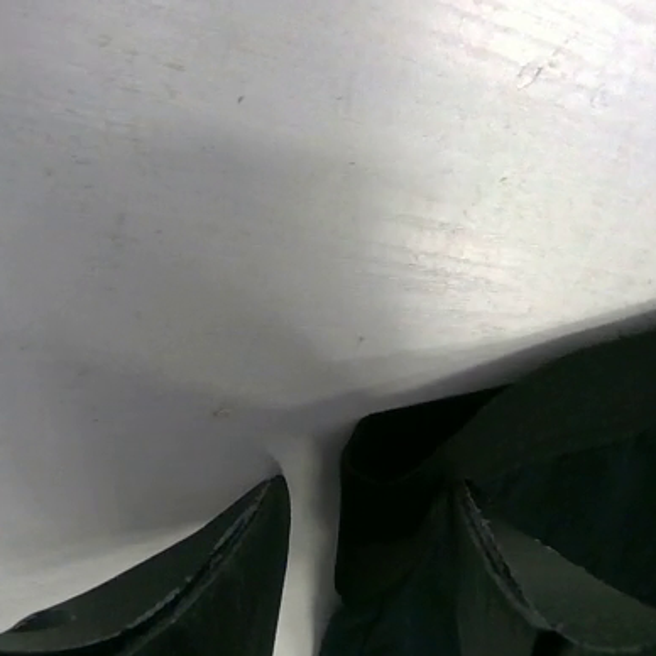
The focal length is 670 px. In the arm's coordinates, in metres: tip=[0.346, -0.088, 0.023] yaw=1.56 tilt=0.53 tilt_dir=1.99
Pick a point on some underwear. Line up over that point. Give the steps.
Underwear: at (648, 440)
Spot straight below the gripper: (358, 473)
Gap right in the image ≈ 0.096 m
Gap up in the image ≈ -0.028 m (measured parallel to the ground, though from here the point appears above the landing spot)
Image right, in the arm's axes = (cos(yaw), sin(yaw)) = (cos(1.56), sin(1.56)) = (0.011, 1.000)
Image up, in the arm's axes = (-sin(yaw), cos(yaw)) = (-1.000, 0.011)
Move = gap right × image right + gap up × image up = 0.096 × (0.011, 1.000) + (-0.028) × (-1.000, 0.011) = (0.029, 0.096) m
Goal = tip + move = (0.346, -0.088) + (0.029, 0.096) = (0.375, 0.008) m
Length of the move = √(0.029² + 0.096²) = 0.100 m
Lined up before moving (within 0.02 m)? 0.100 ≥ 0.02, so no
